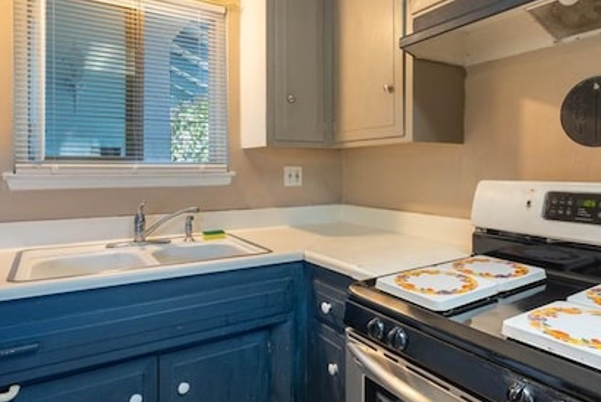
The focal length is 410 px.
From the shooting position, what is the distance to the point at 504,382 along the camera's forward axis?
2.42ft

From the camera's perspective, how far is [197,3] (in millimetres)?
1985

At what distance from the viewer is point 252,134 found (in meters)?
2.00

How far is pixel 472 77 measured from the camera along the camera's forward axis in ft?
5.28

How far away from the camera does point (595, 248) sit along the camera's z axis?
1.11 m

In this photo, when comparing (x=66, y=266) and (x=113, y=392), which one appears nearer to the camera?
(x=113, y=392)

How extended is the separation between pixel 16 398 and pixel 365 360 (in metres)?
0.96

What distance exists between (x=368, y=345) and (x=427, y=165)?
1.02m

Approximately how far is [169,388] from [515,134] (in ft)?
4.89

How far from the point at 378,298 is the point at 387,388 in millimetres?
206

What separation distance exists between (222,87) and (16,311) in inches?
50.4

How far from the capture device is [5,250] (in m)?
1.67

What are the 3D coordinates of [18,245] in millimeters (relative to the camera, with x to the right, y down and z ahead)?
(-1061, 162, 1695)

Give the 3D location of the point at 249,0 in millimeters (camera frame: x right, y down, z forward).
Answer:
(-239, -975, 1976)

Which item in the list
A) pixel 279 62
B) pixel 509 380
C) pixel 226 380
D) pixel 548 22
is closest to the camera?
pixel 509 380

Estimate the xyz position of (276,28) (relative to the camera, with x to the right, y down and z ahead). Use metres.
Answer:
(-0.11, -0.79, 1.87)

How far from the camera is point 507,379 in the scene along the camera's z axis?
2.41 feet

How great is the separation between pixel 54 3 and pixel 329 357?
5.71 ft

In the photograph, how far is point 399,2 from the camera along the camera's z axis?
5.03 ft

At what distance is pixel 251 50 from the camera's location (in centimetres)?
199

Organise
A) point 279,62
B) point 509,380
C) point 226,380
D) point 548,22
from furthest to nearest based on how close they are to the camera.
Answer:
point 279,62 → point 226,380 → point 548,22 → point 509,380

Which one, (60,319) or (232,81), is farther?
(232,81)
